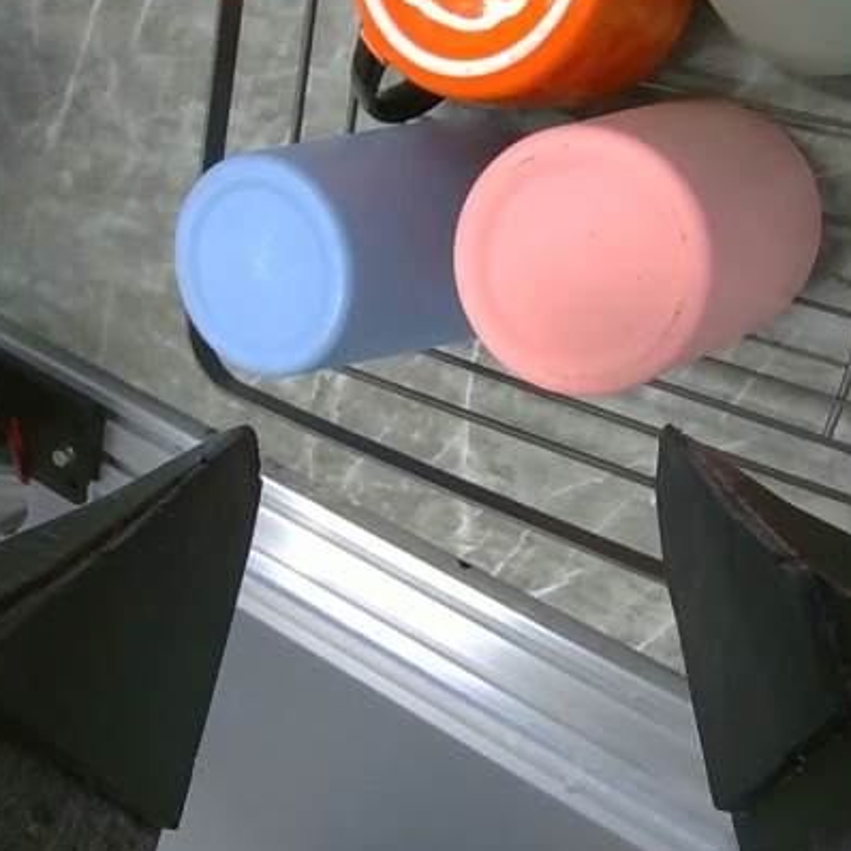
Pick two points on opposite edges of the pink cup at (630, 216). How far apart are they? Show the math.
Actual span: about 5.5 cm
Opposite edges: (598, 120), (679, 363)
Apparent span = sqrt((679 - 598)^2 + (363 - 120)^2) = 256 px
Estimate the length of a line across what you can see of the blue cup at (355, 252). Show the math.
Actual span: about 6.0 cm
Opposite edges: (334, 139), (375, 357)
Apparent span = sqrt((375 - 334)^2 + (357 - 139)^2) = 222 px
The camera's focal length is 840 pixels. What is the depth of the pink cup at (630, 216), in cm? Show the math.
Depth = focal length * actual span / apparent span = 840 * 5.5 / 256 = 18.0 cm
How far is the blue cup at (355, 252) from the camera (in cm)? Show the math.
Depth = focal length * actual span / apparent span = 840 * 6.0 / 222 = 22.7 cm
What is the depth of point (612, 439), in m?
0.360
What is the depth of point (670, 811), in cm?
38.9
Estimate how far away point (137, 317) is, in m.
0.466
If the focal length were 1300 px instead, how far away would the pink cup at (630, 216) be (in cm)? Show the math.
Depth = focal length * actual span / apparent span = 1300 * 5.5 / 256 = 27.9 cm
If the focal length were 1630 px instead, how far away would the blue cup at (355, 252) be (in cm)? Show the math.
Depth = focal length * actual span / apparent span = 1630 * 6.0 / 222 = 44.1 cm
